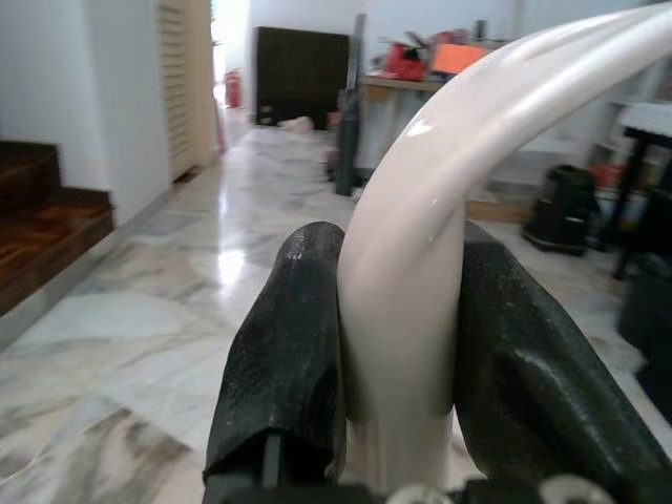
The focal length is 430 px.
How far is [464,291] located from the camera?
0.066 m

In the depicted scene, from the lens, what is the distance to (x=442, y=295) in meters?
0.061

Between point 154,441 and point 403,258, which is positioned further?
point 154,441

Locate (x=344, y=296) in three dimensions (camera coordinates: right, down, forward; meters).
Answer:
(0.001, 0.008, 0.067)

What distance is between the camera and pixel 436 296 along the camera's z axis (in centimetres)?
6.1

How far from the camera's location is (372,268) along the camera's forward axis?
61mm

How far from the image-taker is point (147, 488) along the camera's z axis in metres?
0.859

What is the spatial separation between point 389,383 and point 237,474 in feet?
0.132

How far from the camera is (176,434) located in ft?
3.178

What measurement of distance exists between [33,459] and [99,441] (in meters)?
0.123

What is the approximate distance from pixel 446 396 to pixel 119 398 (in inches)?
46.42

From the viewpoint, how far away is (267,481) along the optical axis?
80 mm

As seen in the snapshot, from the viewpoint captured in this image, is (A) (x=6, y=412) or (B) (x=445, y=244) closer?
(B) (x=445, y=244)

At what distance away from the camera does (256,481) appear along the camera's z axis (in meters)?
0.082

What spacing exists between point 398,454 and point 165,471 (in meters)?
1.001

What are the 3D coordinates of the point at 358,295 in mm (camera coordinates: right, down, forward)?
(3, 8, 64)

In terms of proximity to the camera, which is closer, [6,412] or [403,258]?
[403,258]

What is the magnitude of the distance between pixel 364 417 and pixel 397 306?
23 millimetres

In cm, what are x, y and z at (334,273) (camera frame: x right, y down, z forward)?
(-0.1, 0.5, 7.4)

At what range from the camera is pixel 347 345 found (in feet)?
0.220
